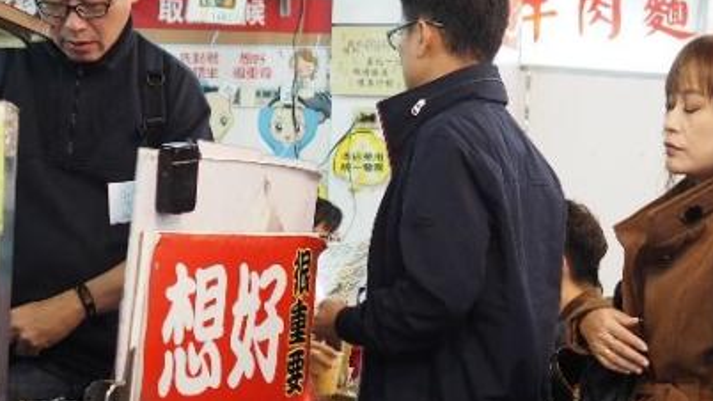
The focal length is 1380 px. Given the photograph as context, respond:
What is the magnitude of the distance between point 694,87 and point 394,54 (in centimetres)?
474

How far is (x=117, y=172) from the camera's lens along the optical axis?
3.16 metres

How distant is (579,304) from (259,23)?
525 centimetres

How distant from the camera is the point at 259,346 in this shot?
10.2ft

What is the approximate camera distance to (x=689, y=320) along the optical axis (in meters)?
2.85

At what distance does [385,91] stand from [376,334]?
4.72 meters

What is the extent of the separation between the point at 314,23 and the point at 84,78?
4.89m

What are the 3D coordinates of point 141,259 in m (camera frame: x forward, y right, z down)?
(2.74, -0.42, 0.12)

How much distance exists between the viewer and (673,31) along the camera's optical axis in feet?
21.8

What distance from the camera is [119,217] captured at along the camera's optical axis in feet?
10.3

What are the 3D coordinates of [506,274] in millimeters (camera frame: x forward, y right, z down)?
(3099, 339, 167)

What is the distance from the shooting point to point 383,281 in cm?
318

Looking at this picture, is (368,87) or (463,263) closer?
(463,263)

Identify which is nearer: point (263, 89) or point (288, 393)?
point (288, 393)

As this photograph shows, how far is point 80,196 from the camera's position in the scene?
315 centimetres

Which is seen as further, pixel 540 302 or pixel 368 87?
pixel 368 87

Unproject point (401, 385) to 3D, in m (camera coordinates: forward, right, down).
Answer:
(3.07, 0.10, 0.41)

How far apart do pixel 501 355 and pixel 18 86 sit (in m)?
1.25

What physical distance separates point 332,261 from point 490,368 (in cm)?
209

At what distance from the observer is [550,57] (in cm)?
712

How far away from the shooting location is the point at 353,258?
5.11 m
